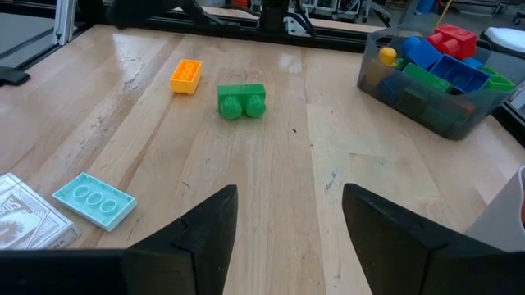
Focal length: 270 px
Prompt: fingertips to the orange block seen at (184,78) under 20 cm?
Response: No.

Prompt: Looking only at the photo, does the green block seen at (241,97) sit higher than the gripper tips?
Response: Yes.

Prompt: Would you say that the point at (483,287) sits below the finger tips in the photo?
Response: Yes.

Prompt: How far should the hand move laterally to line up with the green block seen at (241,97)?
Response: 3.9 cm to the left.

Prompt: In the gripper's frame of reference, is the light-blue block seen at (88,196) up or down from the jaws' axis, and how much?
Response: 6.6 cm down.

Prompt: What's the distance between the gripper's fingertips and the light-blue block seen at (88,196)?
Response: 20.9 cm.

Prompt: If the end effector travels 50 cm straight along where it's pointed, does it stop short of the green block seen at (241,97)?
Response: No.

